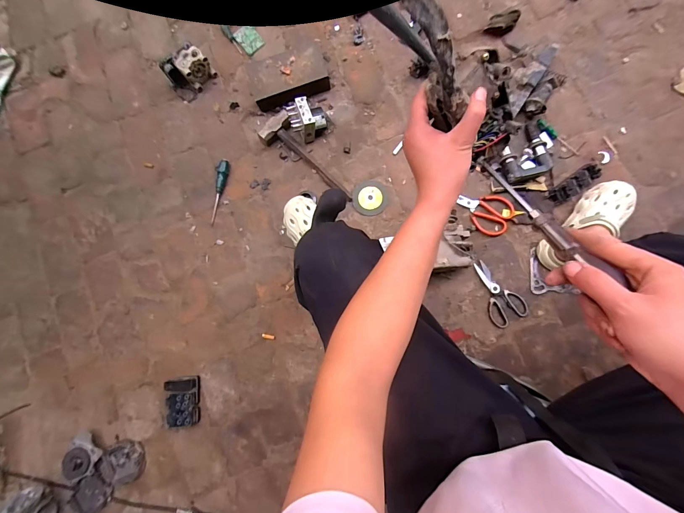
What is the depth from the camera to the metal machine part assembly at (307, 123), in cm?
90.4
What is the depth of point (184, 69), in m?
0.904
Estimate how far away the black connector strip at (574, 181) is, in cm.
83.2
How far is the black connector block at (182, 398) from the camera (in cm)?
85.2
